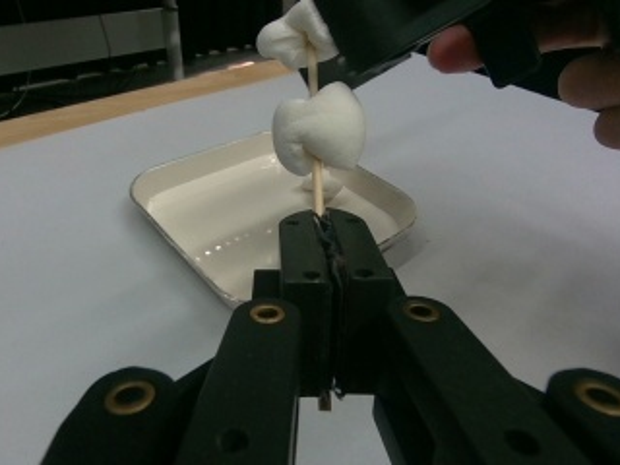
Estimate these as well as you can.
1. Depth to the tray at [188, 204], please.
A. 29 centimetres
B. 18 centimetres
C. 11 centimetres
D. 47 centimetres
A. 29 centimetres
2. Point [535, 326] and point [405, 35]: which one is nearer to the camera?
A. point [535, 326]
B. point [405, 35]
B. point [405, 35]
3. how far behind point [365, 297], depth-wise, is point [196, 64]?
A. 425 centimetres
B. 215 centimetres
B. 215 centimetres
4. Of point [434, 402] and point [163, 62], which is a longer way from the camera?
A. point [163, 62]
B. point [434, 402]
A. point [163, 62]
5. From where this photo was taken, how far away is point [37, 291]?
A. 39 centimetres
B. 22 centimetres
B. 22 centimetres
